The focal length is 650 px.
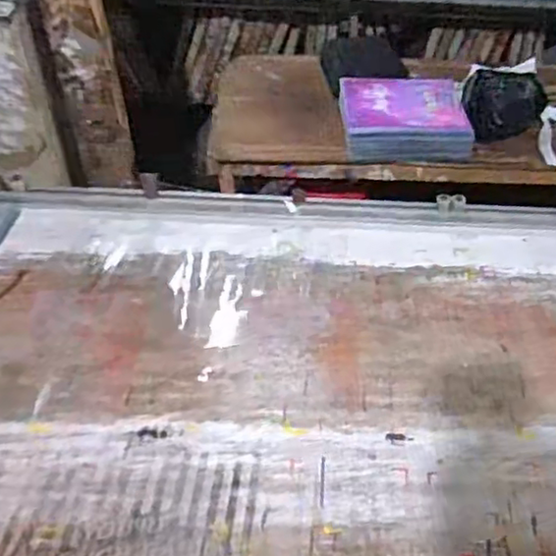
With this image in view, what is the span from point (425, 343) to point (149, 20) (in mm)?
1902

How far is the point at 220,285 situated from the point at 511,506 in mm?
604

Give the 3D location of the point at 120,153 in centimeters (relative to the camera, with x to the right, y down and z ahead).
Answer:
(-38.1, -31.2, 170.7)

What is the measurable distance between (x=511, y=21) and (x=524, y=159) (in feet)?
3.559

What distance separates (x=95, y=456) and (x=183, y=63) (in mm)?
1972

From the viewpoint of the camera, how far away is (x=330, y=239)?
1254mm

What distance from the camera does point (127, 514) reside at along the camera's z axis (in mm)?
870

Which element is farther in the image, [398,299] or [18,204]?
[18,204]

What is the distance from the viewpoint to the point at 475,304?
1.112 metres

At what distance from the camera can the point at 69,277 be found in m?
1.210

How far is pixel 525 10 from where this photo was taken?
7.588 ft

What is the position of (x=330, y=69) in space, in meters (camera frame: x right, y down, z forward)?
(0.213, -0.827, 2.560)

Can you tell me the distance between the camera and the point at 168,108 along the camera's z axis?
104.33 inches

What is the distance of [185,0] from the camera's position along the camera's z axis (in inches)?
96.86

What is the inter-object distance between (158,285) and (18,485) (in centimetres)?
39.5

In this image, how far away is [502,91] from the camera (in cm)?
151.8

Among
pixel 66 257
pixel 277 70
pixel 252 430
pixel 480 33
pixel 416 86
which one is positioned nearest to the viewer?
pixel 252 430

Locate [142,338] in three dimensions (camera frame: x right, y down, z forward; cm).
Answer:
(-20.9, 9.5, 110.6)

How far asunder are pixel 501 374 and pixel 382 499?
0.290 metres

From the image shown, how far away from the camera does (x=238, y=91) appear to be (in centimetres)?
178.5

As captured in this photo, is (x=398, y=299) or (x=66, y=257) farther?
(x=66, y=257)

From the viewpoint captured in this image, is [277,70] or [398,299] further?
[277,70]

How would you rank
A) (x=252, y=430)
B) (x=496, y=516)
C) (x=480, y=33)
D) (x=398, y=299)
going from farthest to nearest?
1. (x=480, y=33)
2. (x=398, y=299)
3. (x=252, y=430)
4. (x=496, y=516)
